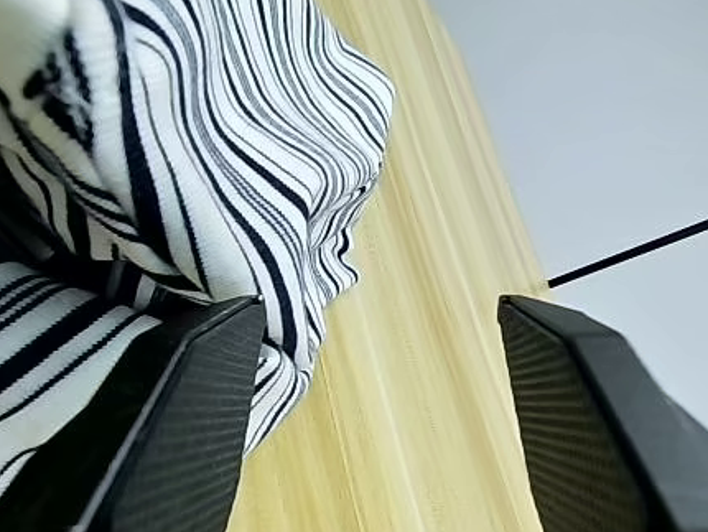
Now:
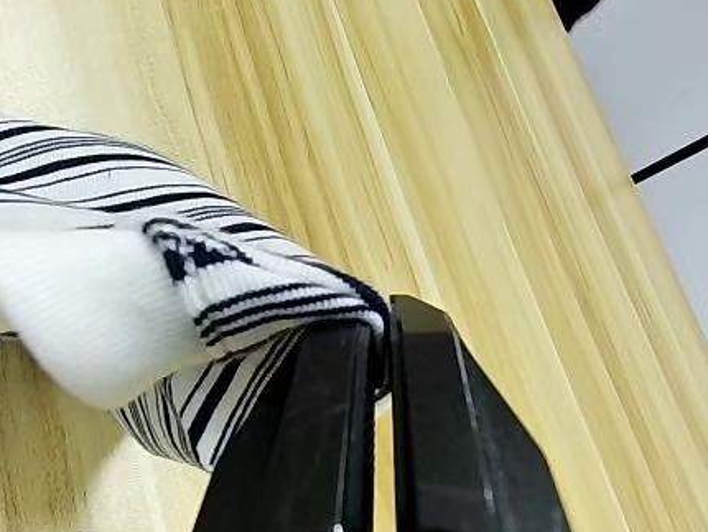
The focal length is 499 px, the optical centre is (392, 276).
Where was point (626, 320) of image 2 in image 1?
hidden
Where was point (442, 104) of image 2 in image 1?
[468, 194]
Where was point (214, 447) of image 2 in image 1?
moved
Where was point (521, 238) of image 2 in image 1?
hidden
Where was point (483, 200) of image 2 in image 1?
[498, 272]
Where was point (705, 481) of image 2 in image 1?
out of view
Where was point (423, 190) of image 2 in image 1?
[472, 255]
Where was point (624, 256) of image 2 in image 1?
hidden
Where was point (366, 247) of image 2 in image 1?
[456, 290]
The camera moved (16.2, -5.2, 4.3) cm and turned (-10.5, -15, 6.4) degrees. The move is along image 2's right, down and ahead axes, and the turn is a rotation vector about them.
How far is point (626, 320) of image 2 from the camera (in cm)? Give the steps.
In image 1: hidden, so can't triangulate
Depth by eye ≈ 54.7 cm
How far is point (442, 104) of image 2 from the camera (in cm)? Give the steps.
In image 1: (468, 194)
Lens distortion: small
With the camera's turn undone = (468, 194) rotated by (10.5, 15, -6.4) degrees = (602, 68)
Parallax in x = 602 - 442 = 160 px
Pixels from centre = 602 - 392 = 210 px
Depth = (focal length × move right - pixels from centre × move ahead) / parallax = (499 × 16.2 - 210 × 4.3) / 160 = (8083.8 - 903) / 160 = 7180.8 / 160 = 44.9 cm
